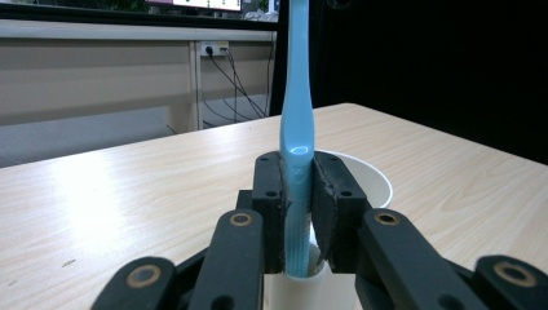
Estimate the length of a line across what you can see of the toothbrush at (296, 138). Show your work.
Real size ≈ 1.1 cm
Opposite edges: (281, 138), (313, 138)
Apparent size = 313 - 281 = 32 px
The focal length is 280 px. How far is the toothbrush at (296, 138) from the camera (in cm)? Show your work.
Depth = focal length × real size / apparent size = 280 × 1.1 / 32 = 9.6 cm
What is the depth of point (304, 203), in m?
0.10
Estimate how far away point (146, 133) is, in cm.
202.3
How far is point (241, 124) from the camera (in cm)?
51.1
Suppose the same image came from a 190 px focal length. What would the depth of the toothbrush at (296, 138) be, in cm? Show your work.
Depth = focal length × real size / apparent size = 190 × 1.1 / 32 = 6.5 cm
